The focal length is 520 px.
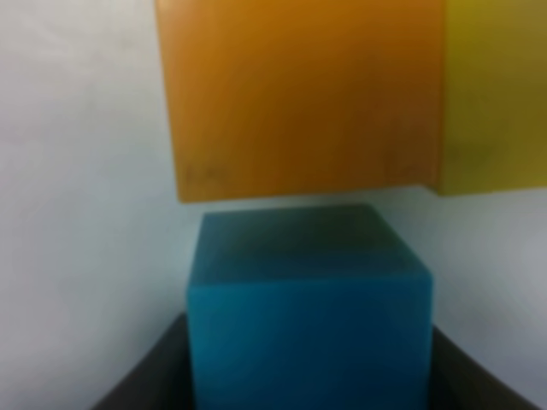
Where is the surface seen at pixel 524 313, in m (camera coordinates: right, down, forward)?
(0.062, 0.027, 0.132)

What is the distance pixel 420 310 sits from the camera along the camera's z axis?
9.4 cm

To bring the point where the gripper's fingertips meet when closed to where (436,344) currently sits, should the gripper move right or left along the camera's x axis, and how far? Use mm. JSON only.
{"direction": "right", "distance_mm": 31}

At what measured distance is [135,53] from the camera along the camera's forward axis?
104mm

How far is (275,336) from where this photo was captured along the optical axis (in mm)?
94

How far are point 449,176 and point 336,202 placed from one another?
0.136 ft

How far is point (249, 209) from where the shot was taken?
0.391ft

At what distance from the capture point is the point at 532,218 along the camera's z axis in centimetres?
12.4

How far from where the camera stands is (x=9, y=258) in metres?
0.111

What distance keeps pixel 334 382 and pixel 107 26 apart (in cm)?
8.0

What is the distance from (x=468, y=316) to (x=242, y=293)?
50mm

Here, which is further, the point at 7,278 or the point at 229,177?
the point at 7,278

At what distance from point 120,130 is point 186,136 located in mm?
36

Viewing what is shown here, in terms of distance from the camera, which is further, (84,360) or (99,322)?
(99,322)

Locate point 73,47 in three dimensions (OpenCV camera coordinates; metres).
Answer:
(-0.039, -0.031, 0.102)

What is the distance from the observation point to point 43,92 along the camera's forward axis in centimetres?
10.3

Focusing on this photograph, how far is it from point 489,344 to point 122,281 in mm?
77

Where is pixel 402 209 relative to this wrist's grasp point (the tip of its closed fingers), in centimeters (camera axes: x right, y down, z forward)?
(2.7, -2.9, 0.0)

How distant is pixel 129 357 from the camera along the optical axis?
0.107 m

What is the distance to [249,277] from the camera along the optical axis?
3.64 inches

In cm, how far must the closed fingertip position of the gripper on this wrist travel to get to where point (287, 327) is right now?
2.8

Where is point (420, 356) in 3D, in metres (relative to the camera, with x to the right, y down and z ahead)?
(0.027, 0.028, 0.097)

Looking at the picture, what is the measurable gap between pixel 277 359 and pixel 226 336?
0.010m

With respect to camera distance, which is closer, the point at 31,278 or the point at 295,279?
the point at 295,279
